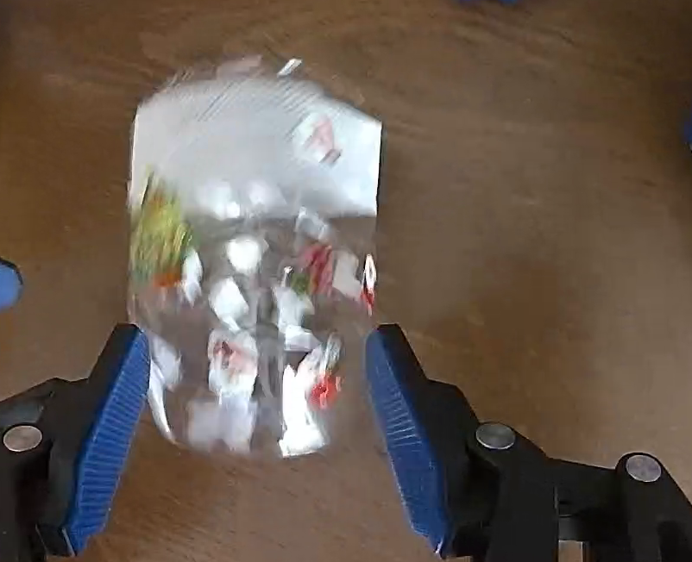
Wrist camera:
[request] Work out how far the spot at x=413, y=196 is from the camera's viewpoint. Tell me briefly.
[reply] The camera is separated from the spot at x=413, y=196 by 15.6 cm.
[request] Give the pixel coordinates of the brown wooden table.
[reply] x=523, y=215
